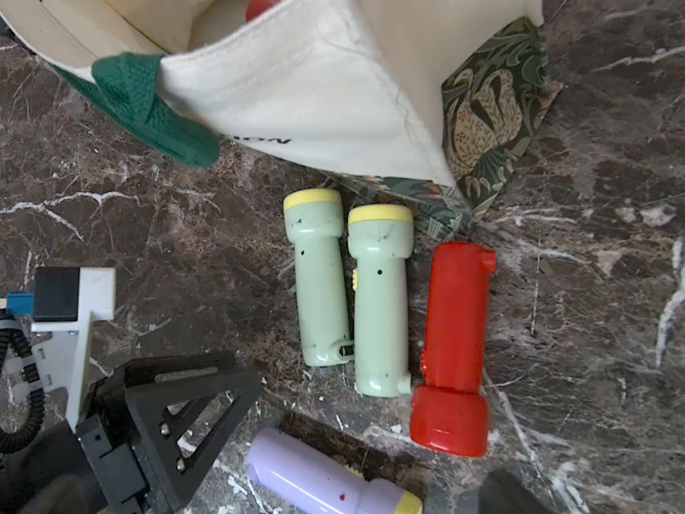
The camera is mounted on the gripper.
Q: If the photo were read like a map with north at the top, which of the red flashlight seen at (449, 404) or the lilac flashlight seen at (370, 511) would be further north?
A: the red flashlight
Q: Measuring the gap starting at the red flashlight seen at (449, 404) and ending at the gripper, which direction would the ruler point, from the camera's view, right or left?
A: left
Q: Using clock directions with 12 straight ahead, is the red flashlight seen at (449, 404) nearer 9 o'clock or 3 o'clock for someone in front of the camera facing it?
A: 9 o'clock
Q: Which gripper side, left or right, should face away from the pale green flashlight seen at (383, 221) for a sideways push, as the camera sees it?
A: left
